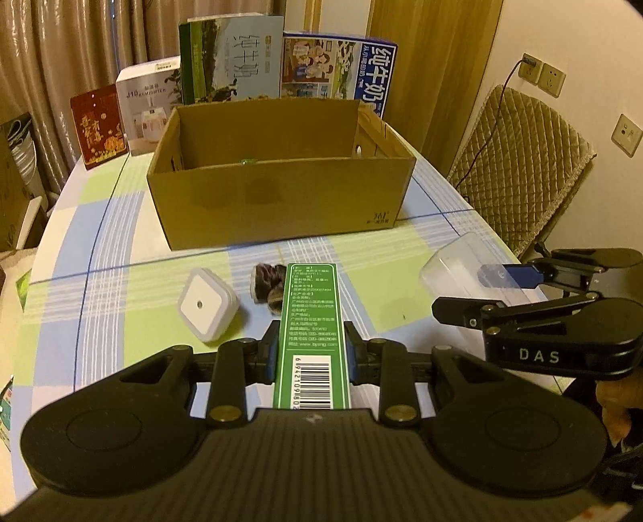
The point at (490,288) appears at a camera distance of 17 cm.
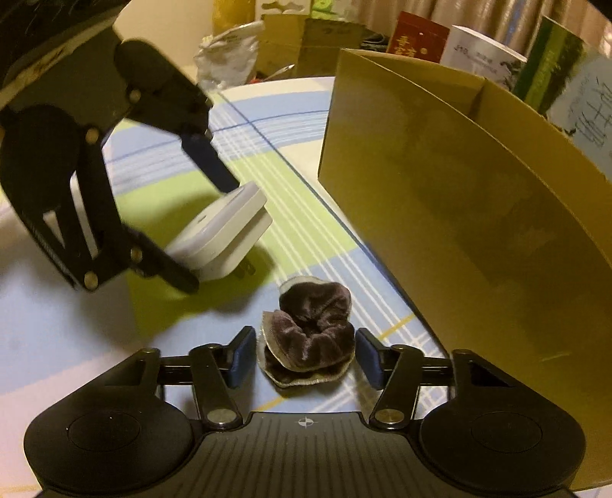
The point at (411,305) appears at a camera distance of 20 cm.
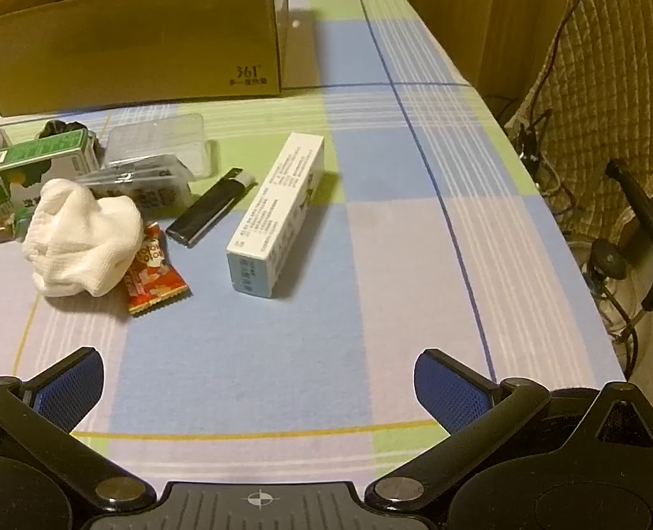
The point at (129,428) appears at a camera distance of 24 cm.
